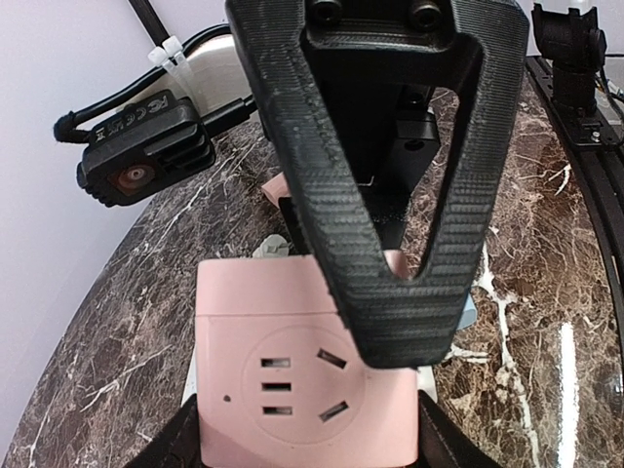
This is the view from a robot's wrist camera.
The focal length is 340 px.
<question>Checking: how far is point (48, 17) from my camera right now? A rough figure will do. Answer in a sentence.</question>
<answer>The distance between the lens and point (48, 17) is 42 cm.</answer>
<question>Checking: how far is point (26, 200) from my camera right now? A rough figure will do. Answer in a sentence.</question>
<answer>The distance between the lens and point (26, 200) is 43 cm.</answer>
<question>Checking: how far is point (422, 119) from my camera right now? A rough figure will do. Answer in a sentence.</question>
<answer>The distance between the lens and point (422, 119) is 12 cm.</answer>
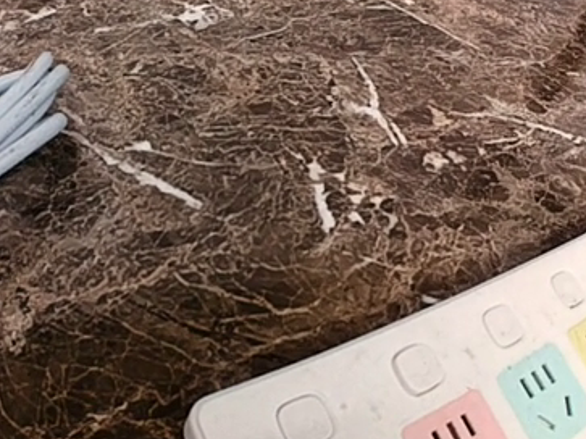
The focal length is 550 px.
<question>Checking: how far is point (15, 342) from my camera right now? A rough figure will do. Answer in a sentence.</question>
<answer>The distance between the lens and point (15, 342) is 17 cm.</answer>
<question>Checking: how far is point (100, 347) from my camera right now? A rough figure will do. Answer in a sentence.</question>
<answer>The distance between the lens and point (100, 347) is 18 cm.</answer>
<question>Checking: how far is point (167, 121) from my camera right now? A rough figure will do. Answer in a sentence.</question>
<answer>The distance between the lens and point (167, 121) is 25 cm.</answer>
